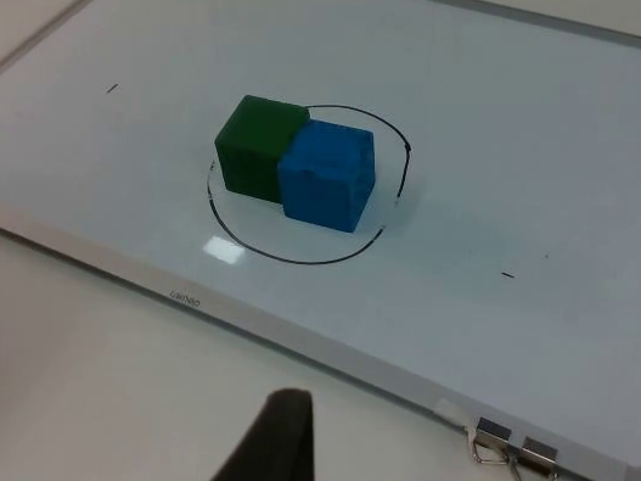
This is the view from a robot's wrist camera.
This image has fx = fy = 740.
Question: The surface at (x=444, y=303) — depth, in cm? A rough figure will do. Digits only.
Answer: 45

Question: How far off is the surface at (x=401, y=71) from the surface at (x=619, y=303), in cm? A rough figure will do. Digits only.
Answer: 27

Question: How distant is the surface at (x=580, y=62) from the surface at (x=444, y=303), in cm? A rough figure will do. Digits only.
Answer: 27

Question: What depth does the camera see the surface at (x=341, y=112) at, in cm? A rough figure will do. Digits only.
Answer: 58

Question: Is the distance from the camera to the surface at (x=619, y=303) greater than the distance to the surface at (x=112, y=20)?
Answer: No.

